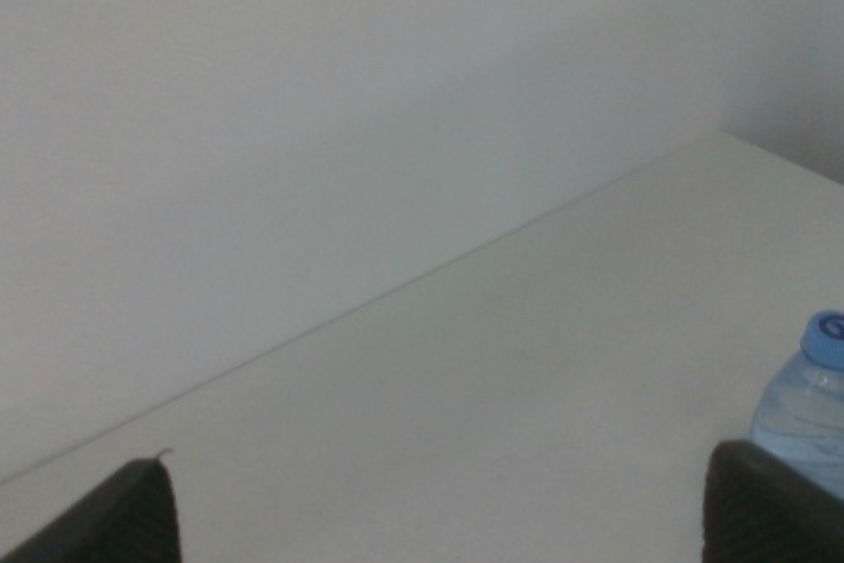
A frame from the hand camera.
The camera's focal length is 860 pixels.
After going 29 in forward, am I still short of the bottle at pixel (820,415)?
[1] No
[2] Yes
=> 1
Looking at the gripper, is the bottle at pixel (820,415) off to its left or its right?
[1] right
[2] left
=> 1
